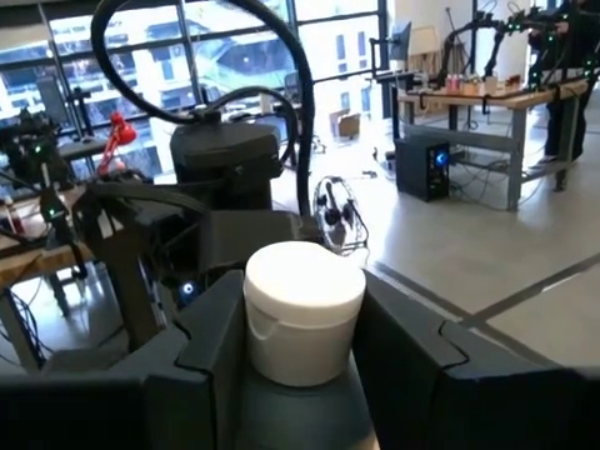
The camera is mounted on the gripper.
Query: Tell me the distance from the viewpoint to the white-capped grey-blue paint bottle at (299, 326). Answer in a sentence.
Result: The estimated depth of the white-capped grey-blue paint bottle at (299, 326) from the camera is 8 cm.
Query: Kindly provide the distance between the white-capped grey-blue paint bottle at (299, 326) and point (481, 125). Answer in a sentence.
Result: The real-world distance between the white-capped grey-blue paint bottle at (299, 326) and point (481, 125) is approximately 399 cm.
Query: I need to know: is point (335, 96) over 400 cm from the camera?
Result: yep
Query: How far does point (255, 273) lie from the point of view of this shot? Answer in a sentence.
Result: In camera coordinates, point (255, 273) has a depth of 9 cm.
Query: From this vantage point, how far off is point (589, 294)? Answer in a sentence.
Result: By my estimate, point (589, 294) is 227 cm from the camera.
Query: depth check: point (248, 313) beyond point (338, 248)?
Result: nope
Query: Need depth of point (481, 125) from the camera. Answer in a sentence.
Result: The picture puts point (481, 125) at a depth of 364 cm.
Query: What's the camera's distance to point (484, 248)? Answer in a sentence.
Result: The distance between the lens and point (484, 248) is 284 cm.
